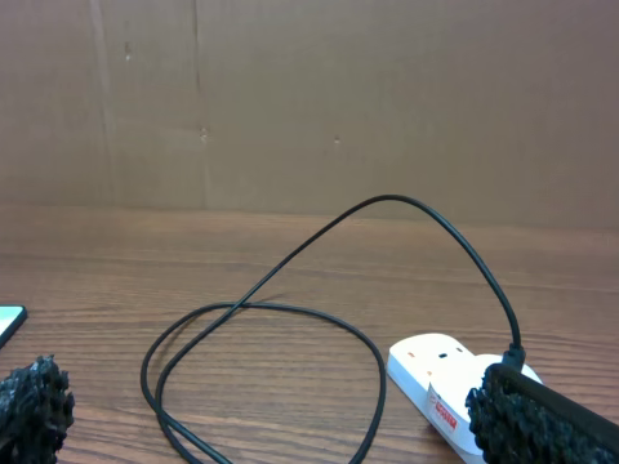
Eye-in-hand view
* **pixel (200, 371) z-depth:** 34 cm
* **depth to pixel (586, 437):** 7 cm
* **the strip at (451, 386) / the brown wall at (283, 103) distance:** 42 cm
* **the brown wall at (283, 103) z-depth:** 57 cm
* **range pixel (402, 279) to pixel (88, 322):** 33 cm
